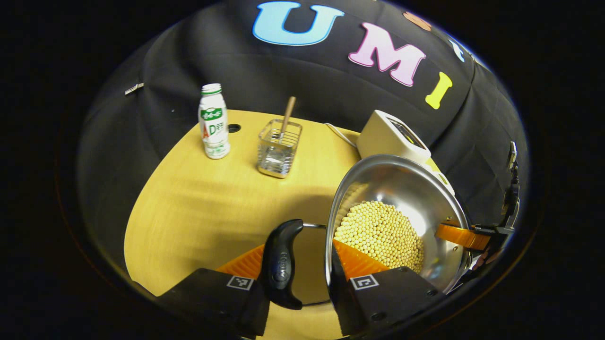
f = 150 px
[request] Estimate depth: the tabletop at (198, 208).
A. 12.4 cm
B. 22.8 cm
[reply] B.
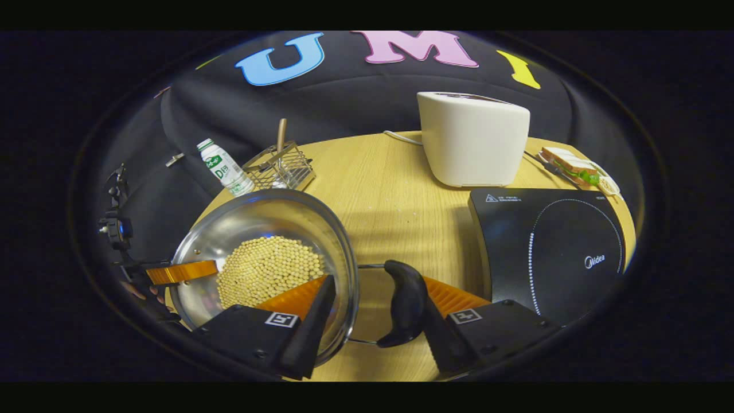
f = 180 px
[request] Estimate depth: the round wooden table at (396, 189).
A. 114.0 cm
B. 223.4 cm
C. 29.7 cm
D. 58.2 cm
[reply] C.
